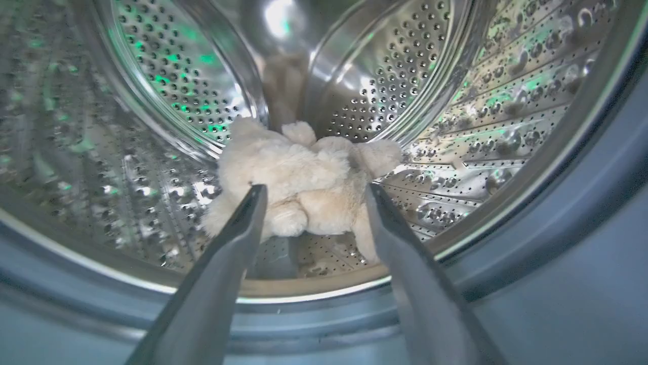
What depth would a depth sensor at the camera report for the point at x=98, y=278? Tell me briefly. It's roughly 14.3 centimetres from the lens.
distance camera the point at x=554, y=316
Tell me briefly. Its depth is about 9.2 centimetres.
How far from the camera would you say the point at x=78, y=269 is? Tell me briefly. Depth: 13.8 centimetres.
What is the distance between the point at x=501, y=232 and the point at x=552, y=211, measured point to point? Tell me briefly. They're about 2.5 centimetres apart.
